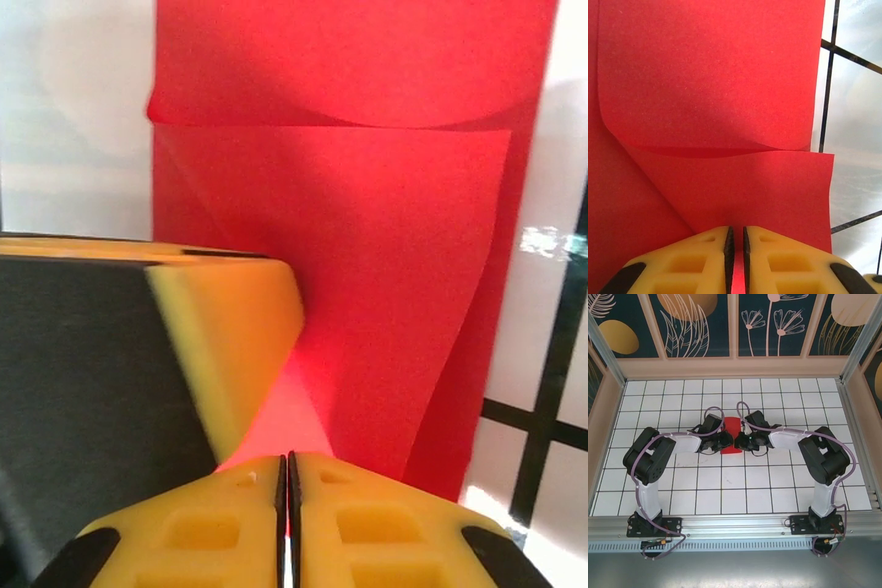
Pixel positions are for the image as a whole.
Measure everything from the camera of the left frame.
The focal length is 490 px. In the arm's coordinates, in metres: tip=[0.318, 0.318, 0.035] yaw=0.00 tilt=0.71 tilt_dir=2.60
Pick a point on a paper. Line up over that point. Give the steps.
Paper: at (378, 220)
Going straight down, the gripper lands at: (345, 440)
Offset right in the picture ≈ 0.009 m
Offset up in the picture ≈ 0.049 m
Picture right, in the arm's axes = (cos(yaw), sin(yaw)) = (cos(0.00), sin(0.00)) = (1.000, 0.000)
Picture up, in the arm's axes = (-sin(yaw), cos(yaw)) = (0.000, 1.000)
Move = offset right × picture right + offset up × picture up = 0.009 × (1.000, 0.000) + 0.049 × (0.000, 1.000) = (0.009, 0.049) m
Goal = tip + move = (0.318, 0.318) + (0.009, 0.049) = (0.327, 0.367) m
Length of the move = √(0.009² + 0.049²) = 0.050 m
Lined up before the move (within 0.02 m)? 0.050 ≥ 0.02, so no
